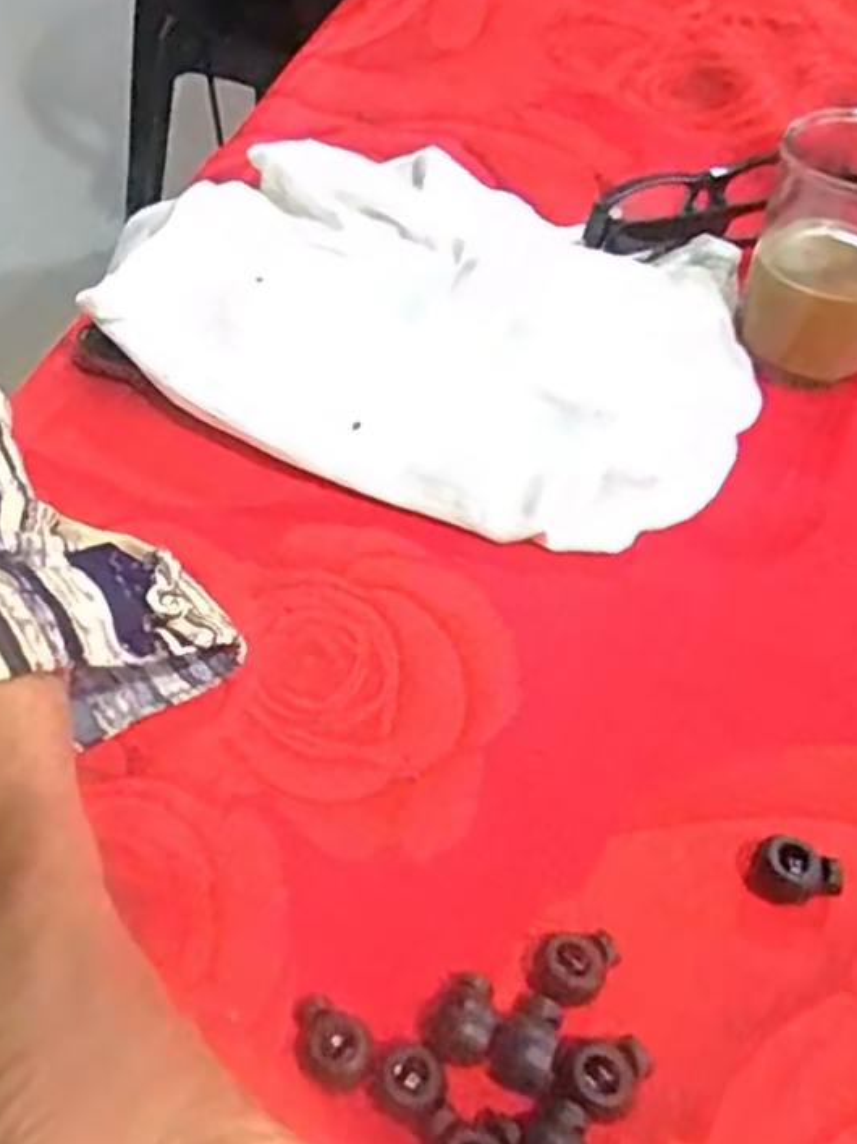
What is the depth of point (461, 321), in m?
0.383
